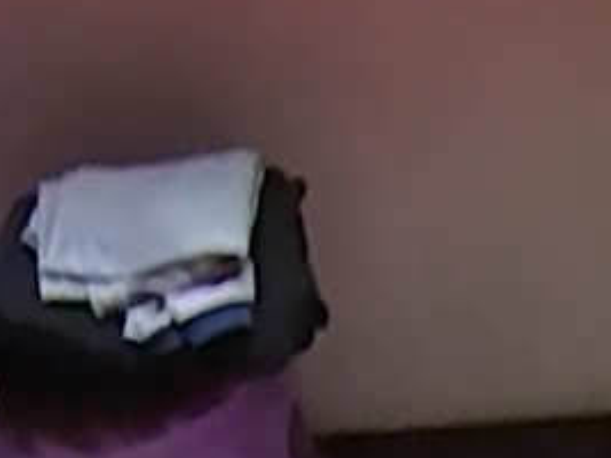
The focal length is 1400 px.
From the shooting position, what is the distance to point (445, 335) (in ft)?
5.240

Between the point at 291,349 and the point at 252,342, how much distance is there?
43 millimetres

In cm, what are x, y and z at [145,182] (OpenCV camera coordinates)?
(-11.5, -3.4, 100.8)

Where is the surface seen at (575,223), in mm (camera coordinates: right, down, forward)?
(296, -6, 1527)

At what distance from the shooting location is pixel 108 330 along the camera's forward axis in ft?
3.200

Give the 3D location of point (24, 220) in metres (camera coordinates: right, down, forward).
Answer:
(-0.203, -0.006, 1.010)

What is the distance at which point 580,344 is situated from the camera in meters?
1.597

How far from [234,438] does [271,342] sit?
0.094 meters

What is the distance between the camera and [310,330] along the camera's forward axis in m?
1.027

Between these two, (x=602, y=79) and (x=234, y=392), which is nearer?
(x=234, y=392)

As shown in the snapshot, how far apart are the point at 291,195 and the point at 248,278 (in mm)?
137

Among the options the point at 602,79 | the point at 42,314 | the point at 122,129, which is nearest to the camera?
the point at 42,314

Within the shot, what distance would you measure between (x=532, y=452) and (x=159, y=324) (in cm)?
64.2

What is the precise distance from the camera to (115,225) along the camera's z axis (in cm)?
96.7

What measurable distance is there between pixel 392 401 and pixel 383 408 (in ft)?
0.050

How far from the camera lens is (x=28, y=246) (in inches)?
39.16

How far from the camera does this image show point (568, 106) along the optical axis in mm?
1431

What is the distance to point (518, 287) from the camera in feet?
5.157

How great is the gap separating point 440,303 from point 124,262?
2.248 ft

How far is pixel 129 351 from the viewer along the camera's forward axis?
37.77 inches

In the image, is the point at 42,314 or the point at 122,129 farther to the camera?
the point at 122,129

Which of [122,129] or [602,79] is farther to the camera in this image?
[602,79]

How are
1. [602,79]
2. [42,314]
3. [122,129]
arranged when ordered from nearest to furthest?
[42,314] < [122,129] < [602,79]
